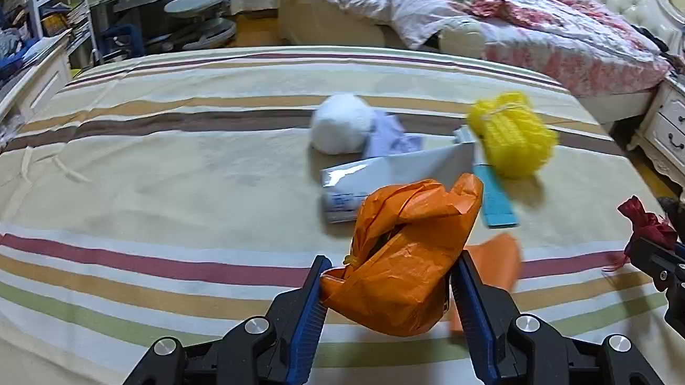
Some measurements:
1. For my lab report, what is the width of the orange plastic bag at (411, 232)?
about 3.4 cm
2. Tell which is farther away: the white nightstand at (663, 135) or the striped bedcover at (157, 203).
the white nightstand
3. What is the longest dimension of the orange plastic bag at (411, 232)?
about 5.2 cm
